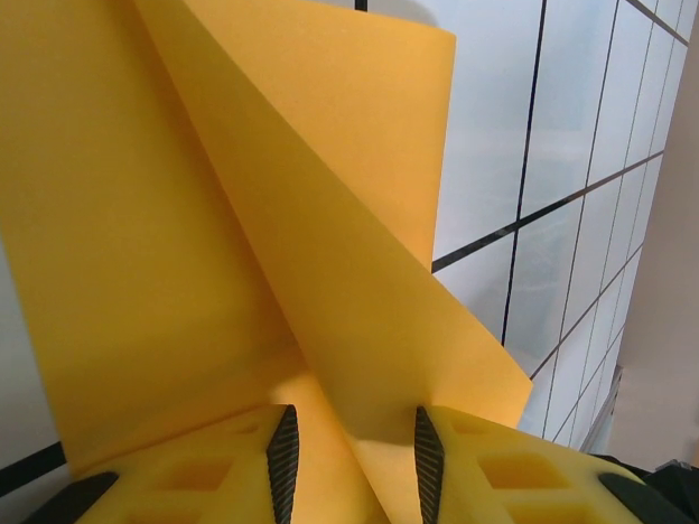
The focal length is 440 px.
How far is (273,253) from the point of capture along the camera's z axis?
0.254 ft

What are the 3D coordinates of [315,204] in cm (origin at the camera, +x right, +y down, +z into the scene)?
(-0.6, -1.0, 7.4)

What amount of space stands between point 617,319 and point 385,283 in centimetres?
48.0

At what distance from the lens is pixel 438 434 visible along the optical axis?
0.076 meters

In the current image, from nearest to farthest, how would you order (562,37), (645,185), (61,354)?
(61,354)
(562,37)
(645,185)

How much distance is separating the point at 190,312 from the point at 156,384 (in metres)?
0.013

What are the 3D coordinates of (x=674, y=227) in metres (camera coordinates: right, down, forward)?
(0.398, -0.042, 0.536)

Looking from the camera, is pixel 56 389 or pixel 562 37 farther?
pixel 562 37

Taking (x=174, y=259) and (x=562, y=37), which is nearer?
(x=174, y=259)

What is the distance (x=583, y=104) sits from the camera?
8.39 inches

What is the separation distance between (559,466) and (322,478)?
0.066 m

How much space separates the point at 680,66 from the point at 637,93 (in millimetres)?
177

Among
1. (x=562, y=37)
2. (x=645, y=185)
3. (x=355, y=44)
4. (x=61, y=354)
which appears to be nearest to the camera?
(x=61, y=354)

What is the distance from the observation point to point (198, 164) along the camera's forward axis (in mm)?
69

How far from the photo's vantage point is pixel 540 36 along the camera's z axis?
0.157 meters

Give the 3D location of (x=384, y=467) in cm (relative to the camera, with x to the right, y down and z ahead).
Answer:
(0.9, 5.1, 11.0)

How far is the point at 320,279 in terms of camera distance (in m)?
0.081

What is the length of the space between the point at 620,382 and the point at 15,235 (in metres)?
0.735

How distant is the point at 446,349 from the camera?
98 millimetres

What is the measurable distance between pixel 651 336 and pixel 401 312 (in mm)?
638

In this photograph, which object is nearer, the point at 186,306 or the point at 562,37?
the point at 186,306

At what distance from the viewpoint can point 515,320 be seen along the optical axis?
206mm

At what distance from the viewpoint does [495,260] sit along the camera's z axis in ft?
0.560
